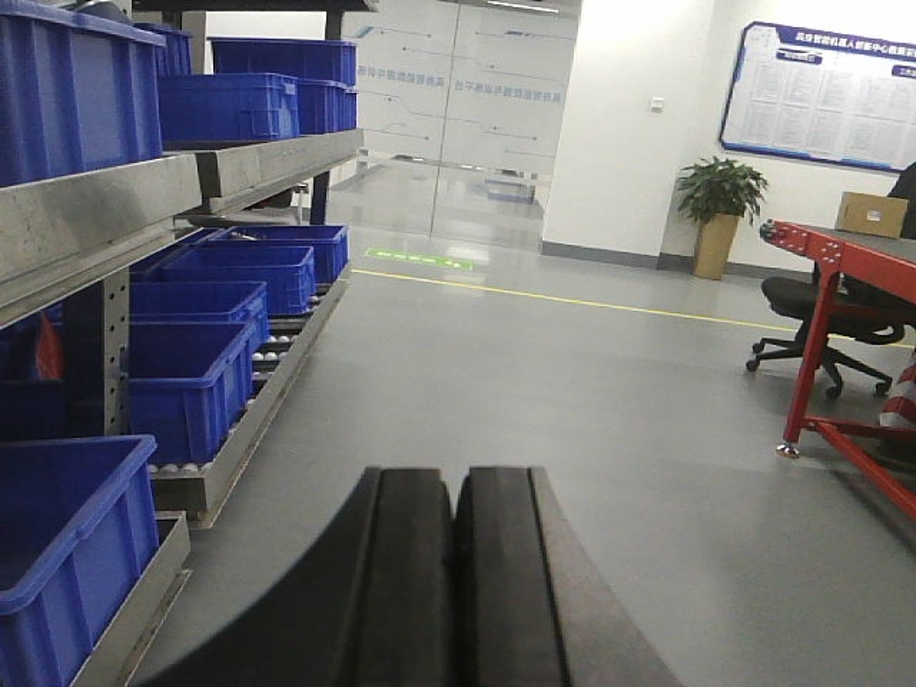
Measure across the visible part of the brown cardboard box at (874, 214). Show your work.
True size ≈ 22.7 cm
Edges: (839, 209), (901, 219)
Apparent size = sqrt((901 - 839)^2 + (219 - 209)^2) = 63 px
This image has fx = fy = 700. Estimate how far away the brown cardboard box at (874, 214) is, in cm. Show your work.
Distance = focal length * true size / apparent size = 700 * 22.7 / 63 = 252.2 cm
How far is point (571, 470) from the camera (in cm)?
214.5
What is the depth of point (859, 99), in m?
5.353
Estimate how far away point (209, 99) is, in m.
1.601
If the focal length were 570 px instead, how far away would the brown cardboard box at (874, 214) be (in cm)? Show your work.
Distance = focal length * true size / apparent size = 570 * 22.7 / 63 = 205.4 cm
